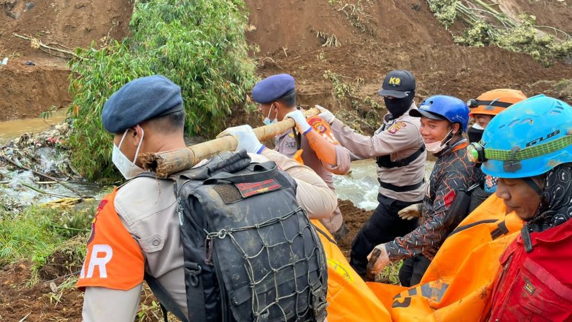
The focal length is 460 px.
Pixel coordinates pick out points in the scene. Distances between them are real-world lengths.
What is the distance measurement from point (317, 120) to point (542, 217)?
1.82 metres

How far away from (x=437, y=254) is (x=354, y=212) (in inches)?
159

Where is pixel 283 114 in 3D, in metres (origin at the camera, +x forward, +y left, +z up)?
(3.19, 0.02, 0.32)

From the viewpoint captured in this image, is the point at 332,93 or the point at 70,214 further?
the point at 332,93

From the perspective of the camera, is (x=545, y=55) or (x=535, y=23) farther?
(x=535, y=23)

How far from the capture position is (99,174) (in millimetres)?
8469

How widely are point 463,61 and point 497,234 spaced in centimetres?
1368

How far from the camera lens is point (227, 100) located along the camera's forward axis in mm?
8891

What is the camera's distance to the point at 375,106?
10.6m

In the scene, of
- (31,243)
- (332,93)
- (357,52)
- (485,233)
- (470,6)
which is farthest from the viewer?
(470,6)

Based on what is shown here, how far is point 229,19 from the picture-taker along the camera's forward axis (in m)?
9.34

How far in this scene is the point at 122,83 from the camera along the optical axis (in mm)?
7586

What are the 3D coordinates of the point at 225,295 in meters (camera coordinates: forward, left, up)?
(1.35, 0.18, -0.39)

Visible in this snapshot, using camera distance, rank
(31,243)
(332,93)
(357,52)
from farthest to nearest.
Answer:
(357,52) > (332,93) > (31,243)

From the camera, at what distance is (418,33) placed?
53.0ft

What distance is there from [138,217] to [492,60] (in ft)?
49.7

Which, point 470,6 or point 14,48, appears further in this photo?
point 470,6

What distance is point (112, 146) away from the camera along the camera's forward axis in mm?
7789

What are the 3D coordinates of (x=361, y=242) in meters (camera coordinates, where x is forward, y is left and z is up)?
(3.78, -0.62, -0.66)

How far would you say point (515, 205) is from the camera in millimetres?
1626

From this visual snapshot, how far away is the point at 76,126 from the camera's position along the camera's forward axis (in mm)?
8008

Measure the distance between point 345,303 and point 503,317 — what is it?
0.65 m

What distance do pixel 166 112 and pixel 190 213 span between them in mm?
406
